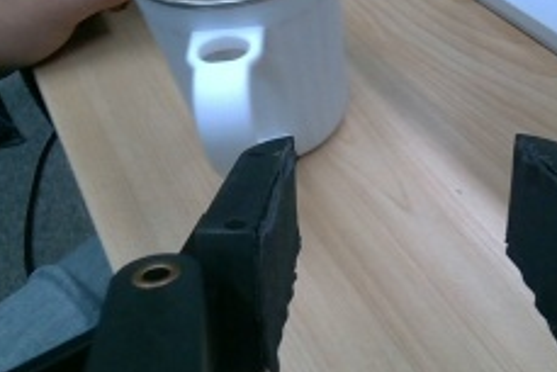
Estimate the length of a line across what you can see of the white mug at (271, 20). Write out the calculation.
Physical span ~ 7.3 cm
Opposite edges: (162, 46), (340, 5)
Apparent span = sqrt((340 - 162)**2 + (46 - 5)**2) = 183 px
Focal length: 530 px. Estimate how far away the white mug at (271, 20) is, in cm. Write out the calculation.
Depth = focal length * physical span / apparent span = 530 * 7.3 / 183 = 21.1 cm
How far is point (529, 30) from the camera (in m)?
0.31
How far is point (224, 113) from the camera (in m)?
0.18
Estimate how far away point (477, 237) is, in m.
0.23
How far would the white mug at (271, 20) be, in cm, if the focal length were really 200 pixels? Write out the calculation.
Depth = focal length * physical span / apparent span = 200 * 7.3 / 183 = 8.0 cm
